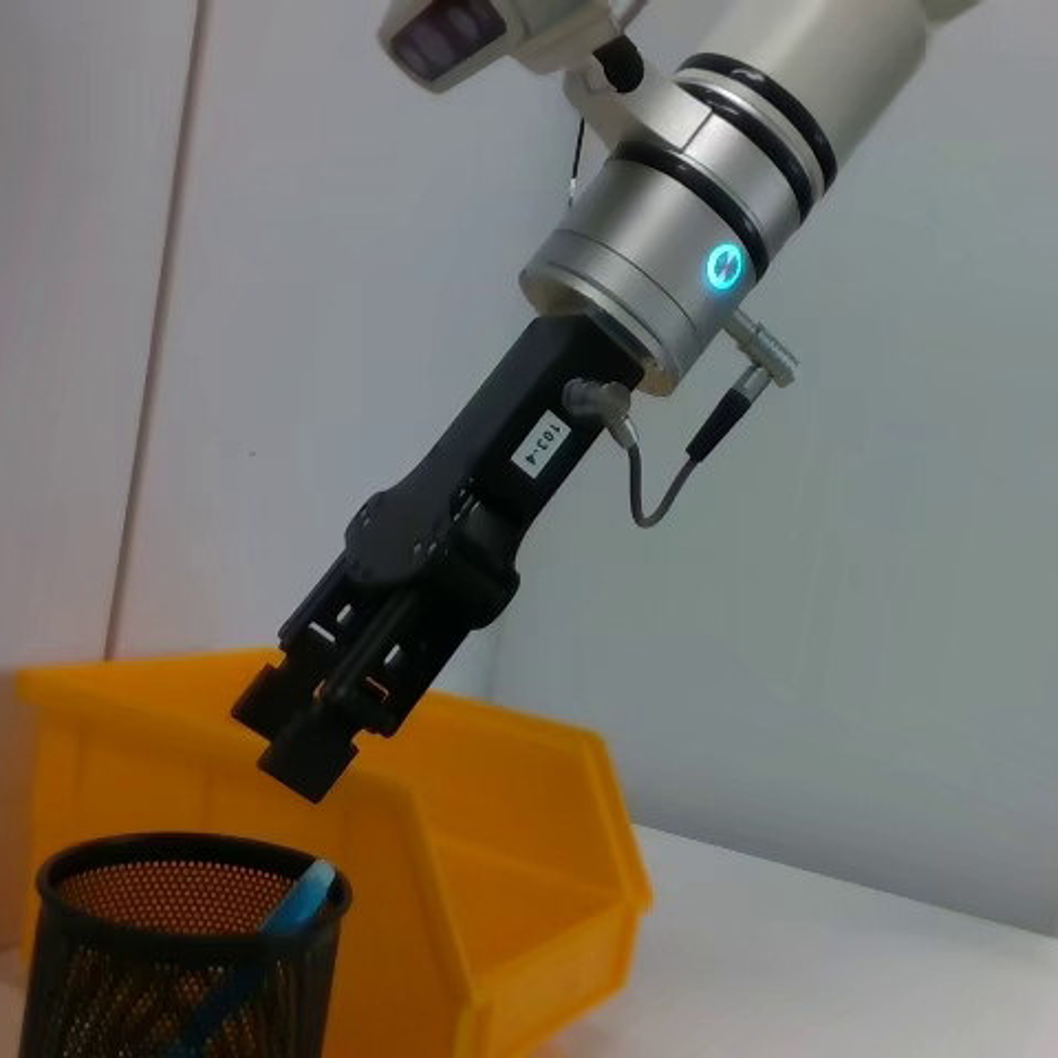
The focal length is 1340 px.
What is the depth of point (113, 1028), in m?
0.333
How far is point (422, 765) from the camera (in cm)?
58.0
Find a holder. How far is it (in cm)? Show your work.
Pixel: (181, 948)
Opposite edges: (34, 945), (338, 945)
Size in pixels = 338 - 34 = 304 px
Actual size ≈ 7.5 cm
Distance = focal length * actual size / size in pixels = 1340 * 7.5 / 304 = 33.1 cm
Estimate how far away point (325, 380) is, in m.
0.685
